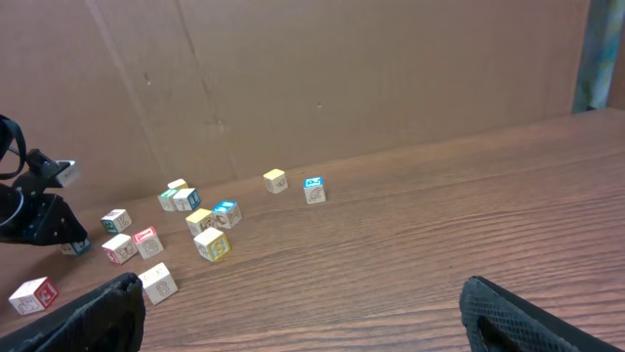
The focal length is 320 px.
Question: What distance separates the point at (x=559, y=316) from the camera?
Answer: ~10 inches

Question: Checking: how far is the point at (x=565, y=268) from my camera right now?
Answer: ~11 inches

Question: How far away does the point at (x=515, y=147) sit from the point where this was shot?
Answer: ~20 inches

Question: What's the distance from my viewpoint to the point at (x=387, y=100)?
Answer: ~23 inches

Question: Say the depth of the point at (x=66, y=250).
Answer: ~20 inches

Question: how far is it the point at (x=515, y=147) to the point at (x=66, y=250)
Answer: ~30 inches

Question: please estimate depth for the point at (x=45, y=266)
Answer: ~20 inches

